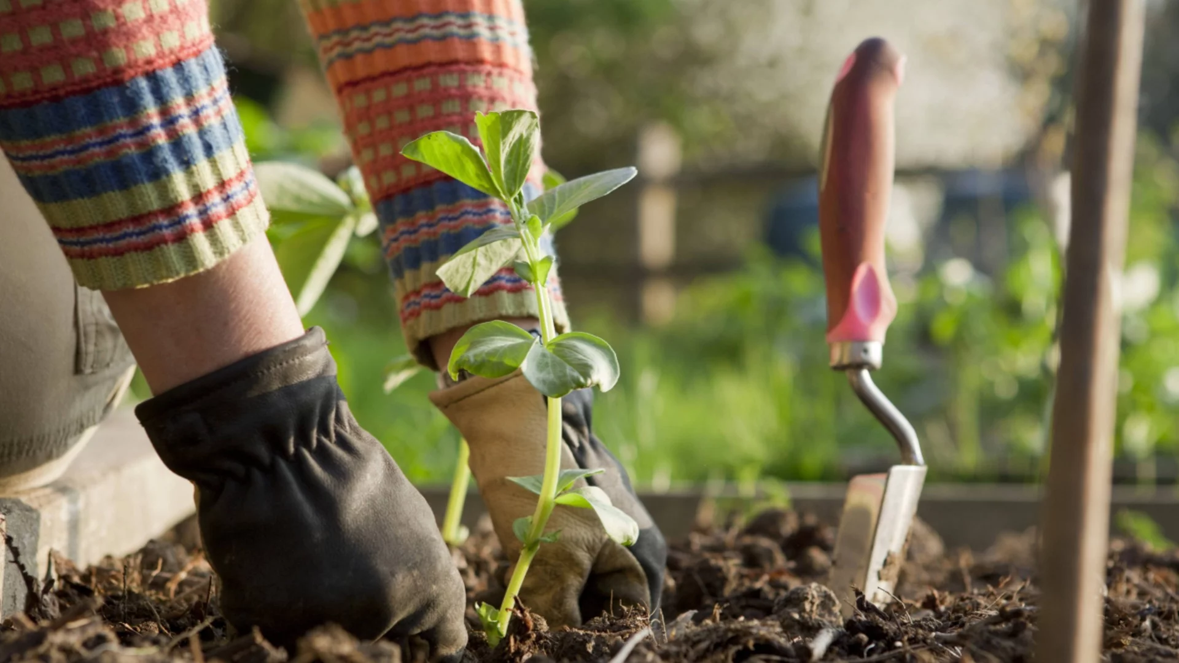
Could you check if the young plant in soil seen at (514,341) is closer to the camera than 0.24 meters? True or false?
False

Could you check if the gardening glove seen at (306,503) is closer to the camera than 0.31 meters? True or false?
False

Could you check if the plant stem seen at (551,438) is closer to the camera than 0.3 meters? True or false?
False

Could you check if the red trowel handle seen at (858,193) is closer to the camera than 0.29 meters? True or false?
False

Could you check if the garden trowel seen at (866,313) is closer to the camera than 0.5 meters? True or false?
False

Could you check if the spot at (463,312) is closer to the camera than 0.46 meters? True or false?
False

